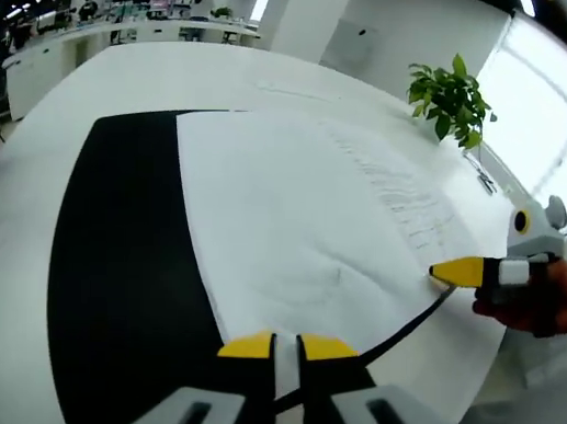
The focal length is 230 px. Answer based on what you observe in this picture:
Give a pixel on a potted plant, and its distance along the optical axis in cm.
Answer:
[448, 101], 61.7 cm

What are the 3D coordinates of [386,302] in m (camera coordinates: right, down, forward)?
(0.078, 0.067, 0.152)

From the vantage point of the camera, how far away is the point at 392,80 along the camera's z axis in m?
2.301

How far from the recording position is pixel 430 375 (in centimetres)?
12.4

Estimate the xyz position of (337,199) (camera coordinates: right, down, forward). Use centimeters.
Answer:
(5.1, -1.2, 21.7)

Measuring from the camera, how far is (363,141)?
1.145ft

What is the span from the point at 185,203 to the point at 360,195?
171mm

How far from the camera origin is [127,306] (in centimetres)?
10.2

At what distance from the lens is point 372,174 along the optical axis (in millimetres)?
277

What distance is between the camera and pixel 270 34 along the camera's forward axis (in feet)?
7.073

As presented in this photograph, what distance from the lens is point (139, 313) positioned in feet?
0.337

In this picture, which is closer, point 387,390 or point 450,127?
point 387,390

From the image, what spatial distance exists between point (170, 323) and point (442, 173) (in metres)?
0.604

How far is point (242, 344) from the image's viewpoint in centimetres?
9.3

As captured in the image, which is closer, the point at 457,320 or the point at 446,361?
the point at 446,361

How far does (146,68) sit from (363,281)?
1.798ft

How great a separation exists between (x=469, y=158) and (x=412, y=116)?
1.788ft

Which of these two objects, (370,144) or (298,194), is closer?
(298,194)
